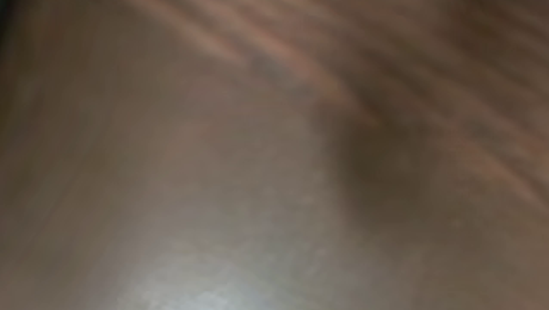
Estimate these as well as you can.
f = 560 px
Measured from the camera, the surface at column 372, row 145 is 0.23 m away.
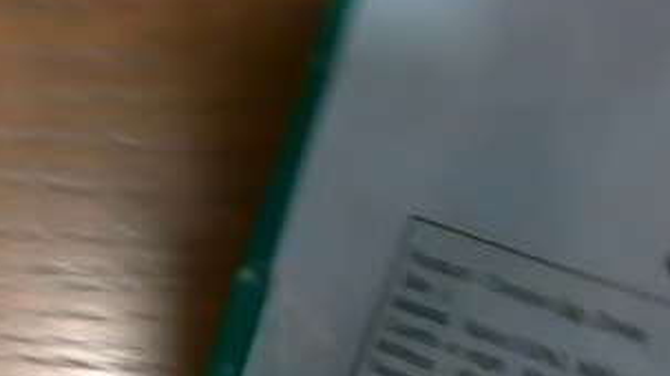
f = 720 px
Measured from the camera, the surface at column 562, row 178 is 0.08 m away.
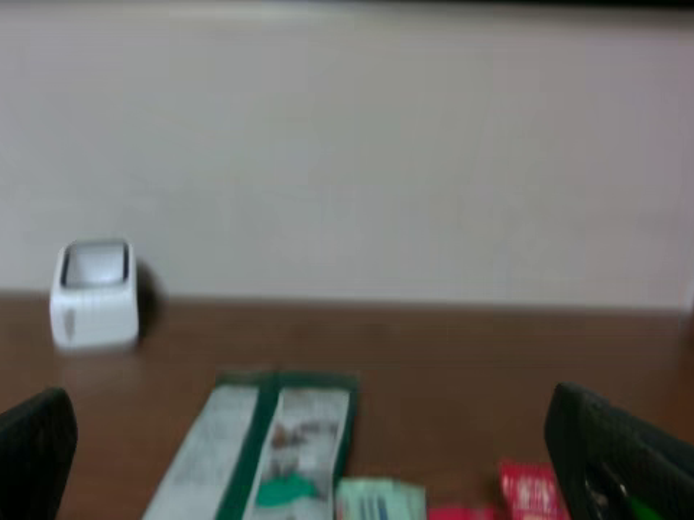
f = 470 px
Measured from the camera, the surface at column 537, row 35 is 0.56 m away.
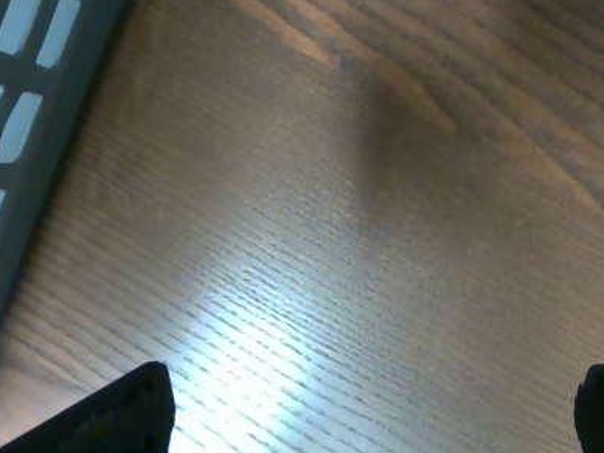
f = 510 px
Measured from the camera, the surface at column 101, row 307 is 0.24 m away.
